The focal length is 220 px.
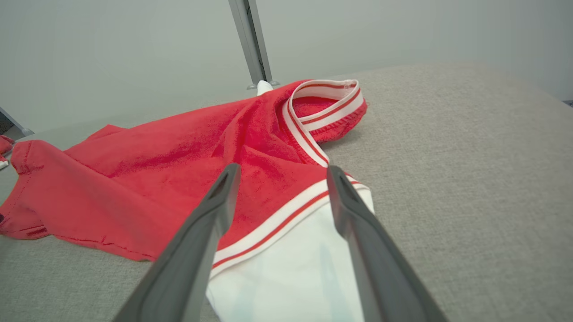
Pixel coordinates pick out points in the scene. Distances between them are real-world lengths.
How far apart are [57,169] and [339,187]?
298mm

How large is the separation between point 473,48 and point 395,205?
0.69 m

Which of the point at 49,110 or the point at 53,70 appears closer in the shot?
the point at 53,70

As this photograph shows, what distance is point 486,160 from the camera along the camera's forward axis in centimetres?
19.3

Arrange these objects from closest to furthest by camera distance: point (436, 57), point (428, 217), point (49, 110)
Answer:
point (428, 217) → point (436, 57) → point (49, 110)

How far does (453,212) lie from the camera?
0.17 metres

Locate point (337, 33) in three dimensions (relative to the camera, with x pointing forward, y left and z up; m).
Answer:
(0.583, -0.140, 0.333)

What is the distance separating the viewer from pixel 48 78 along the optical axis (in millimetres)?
681

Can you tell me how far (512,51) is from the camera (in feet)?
1.92

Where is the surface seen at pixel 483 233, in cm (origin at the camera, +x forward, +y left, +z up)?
(15.2, -14.3, -5.5)

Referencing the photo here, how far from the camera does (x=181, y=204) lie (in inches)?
7.67

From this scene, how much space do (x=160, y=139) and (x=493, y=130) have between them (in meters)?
0.35

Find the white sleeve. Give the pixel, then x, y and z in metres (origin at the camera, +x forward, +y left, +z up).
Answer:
[286,277], at (0.142, -0.001, -0.078)

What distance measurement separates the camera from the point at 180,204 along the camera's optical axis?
0.20 m

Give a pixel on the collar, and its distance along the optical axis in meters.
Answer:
(322, 104), 0.225 meters

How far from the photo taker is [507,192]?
169mm

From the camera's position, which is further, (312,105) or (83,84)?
(83,84)

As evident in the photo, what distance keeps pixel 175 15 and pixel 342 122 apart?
0.59 m

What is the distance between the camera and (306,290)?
0.13 metres
